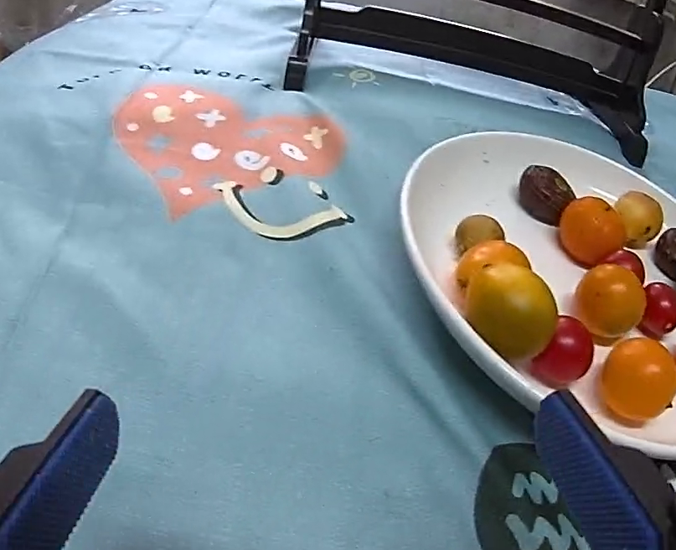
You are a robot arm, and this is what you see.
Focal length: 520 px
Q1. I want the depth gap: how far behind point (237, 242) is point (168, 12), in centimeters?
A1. 24.7

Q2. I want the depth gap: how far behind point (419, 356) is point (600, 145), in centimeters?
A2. 22.9

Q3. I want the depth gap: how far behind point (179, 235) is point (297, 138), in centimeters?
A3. 8.6

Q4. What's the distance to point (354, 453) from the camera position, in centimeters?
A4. 19.0

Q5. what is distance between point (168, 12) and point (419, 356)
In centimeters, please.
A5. 49.0

